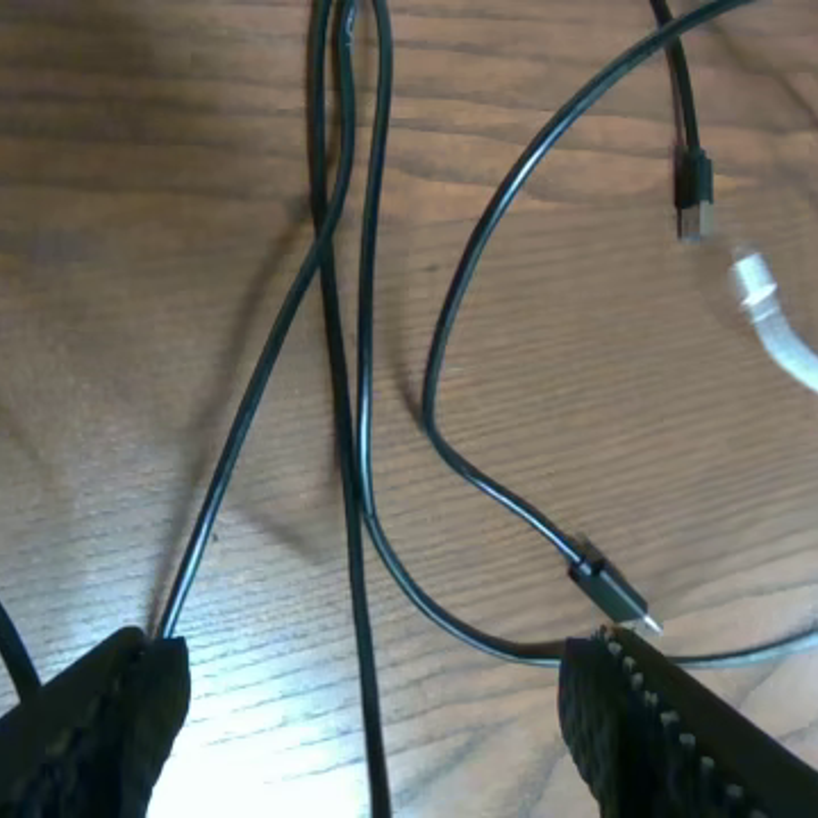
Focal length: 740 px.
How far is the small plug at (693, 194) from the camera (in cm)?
29.3
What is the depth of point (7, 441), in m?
0.208
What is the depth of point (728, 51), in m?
0.310
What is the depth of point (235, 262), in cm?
23.2
